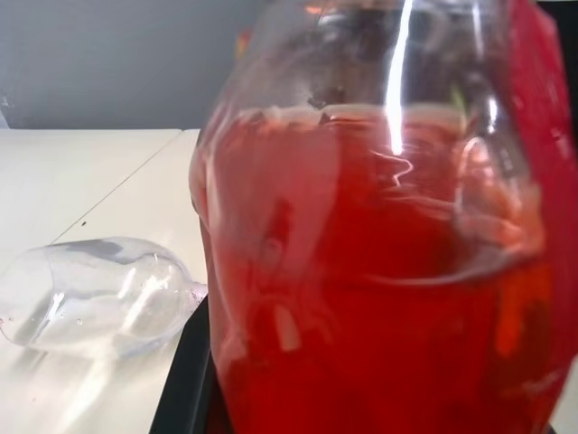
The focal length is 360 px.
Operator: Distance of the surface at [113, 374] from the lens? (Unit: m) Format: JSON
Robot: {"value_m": 0.199}
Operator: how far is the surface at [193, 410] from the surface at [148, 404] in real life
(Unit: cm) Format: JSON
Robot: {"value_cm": 15.3}
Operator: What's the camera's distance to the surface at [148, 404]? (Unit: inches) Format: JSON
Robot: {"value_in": 7.2}
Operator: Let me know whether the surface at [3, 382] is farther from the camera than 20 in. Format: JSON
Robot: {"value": false}
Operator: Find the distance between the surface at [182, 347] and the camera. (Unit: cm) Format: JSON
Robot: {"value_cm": 6.8}
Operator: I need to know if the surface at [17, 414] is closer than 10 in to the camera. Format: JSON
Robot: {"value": true}
